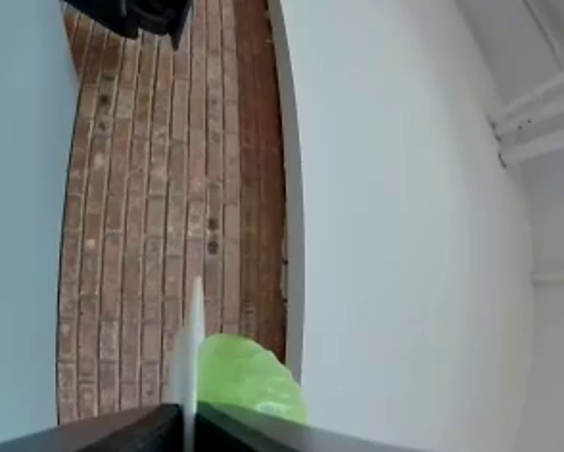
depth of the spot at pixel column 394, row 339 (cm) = 90.9
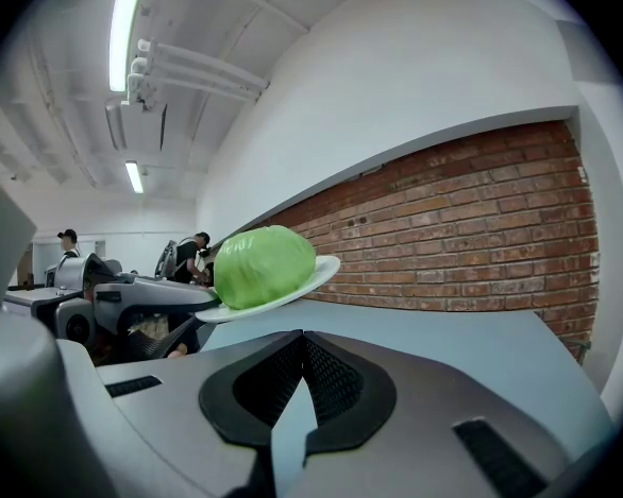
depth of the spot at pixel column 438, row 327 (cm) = 42.5
